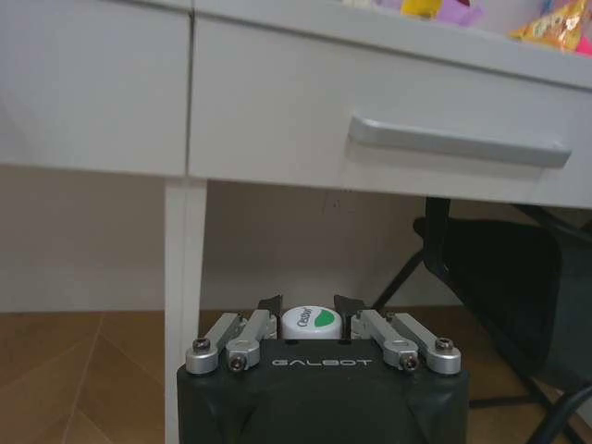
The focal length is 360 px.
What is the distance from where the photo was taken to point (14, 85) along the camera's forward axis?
253mm

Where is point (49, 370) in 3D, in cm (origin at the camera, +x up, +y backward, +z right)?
(-31.4, -77.1, -52.1)

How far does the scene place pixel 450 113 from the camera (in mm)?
328

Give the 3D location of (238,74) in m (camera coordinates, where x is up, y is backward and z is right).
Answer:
(0.115, -0.276, -0.041)

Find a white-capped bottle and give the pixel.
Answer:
(309,322)

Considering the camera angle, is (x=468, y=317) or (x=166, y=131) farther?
(x=468, y=317)

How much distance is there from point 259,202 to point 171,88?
0.637 meters

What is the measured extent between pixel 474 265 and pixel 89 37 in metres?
0.715

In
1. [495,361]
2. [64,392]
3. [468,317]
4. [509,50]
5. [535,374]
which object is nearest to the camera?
[509,50]

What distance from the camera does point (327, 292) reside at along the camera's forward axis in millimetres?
1097

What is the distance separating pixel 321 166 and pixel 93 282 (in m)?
0.798

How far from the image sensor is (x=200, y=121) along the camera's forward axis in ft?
0.945

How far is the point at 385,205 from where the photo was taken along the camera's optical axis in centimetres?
98.8

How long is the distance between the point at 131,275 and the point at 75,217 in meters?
0.195

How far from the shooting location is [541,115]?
34.8 cm

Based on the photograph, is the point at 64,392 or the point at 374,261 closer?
the point at 64,392

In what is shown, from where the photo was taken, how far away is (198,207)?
13.49 inches

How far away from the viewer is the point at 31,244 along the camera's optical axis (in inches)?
32.08
